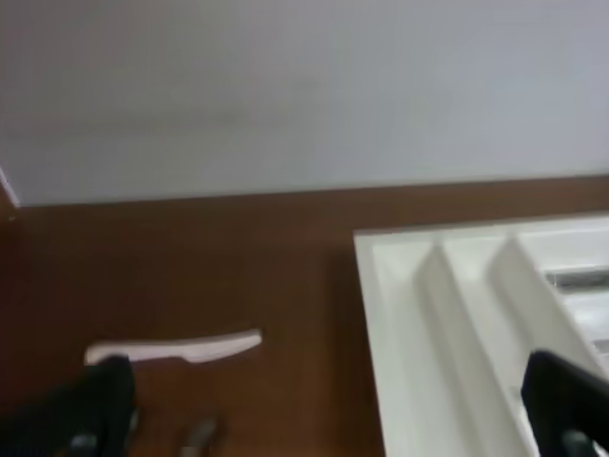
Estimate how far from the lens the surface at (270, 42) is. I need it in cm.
About 56.4 centimetres
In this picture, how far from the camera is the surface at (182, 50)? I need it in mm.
About 582 millimetres
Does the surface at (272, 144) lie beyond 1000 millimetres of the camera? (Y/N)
N
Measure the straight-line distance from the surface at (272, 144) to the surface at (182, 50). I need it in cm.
About 17.8 centimetres
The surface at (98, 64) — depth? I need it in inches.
About 23.7 inches
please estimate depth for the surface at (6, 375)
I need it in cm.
About 42.7 centimetres
